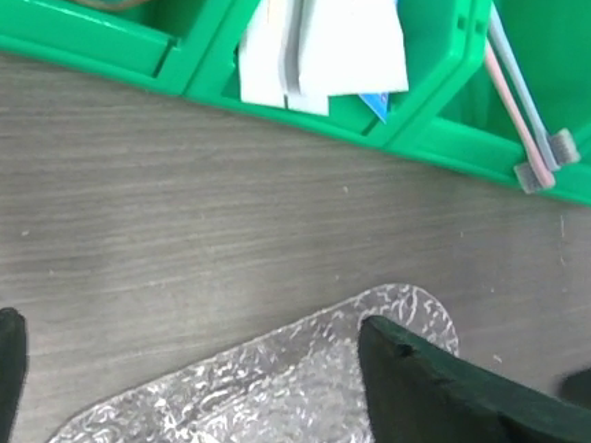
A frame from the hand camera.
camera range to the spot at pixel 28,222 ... 26 cm
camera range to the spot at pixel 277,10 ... 27 cm
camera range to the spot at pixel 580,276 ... 50 cm
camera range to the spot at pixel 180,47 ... 25 cm
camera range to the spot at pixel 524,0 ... 41 cm
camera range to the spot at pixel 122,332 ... 29 cm
